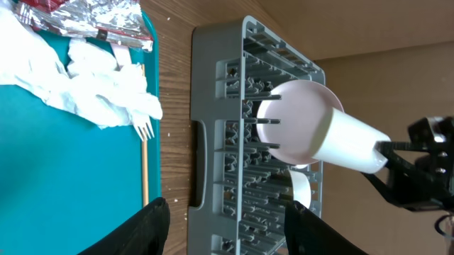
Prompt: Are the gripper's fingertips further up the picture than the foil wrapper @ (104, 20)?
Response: No.

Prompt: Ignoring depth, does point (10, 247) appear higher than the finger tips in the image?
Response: No.

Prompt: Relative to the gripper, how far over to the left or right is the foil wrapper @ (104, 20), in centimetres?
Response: 13.4 cm left.

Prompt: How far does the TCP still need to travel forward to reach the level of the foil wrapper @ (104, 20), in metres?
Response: Approximately 0.205 m.

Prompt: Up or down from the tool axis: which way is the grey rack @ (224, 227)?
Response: Down.

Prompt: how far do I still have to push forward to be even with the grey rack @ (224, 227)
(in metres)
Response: Approximately 0.188 m.

